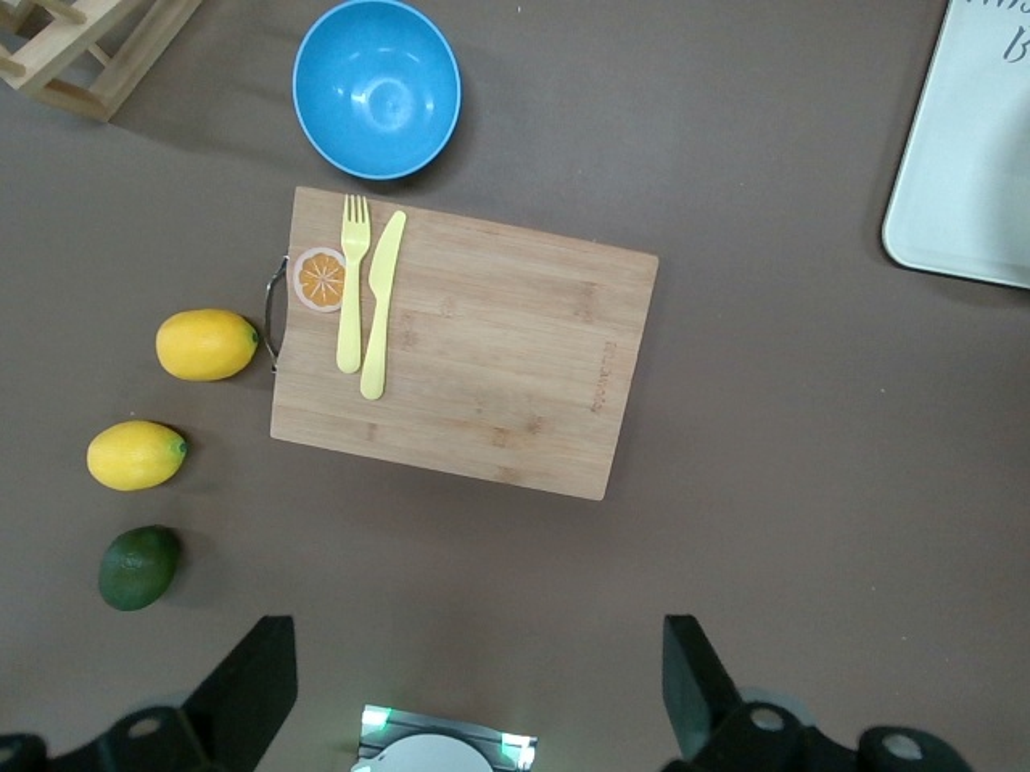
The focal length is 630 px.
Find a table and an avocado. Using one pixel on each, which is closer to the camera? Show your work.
Table: at (475, 684), depth ≈ 66.6 cm
Avocado: at (139, 566), depth ≈ 59.3 cm
Comparison: 59.3 < 66.6
Answer: avocado
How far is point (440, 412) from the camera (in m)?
0.591
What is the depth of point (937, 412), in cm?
59.1
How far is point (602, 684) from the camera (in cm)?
66.2
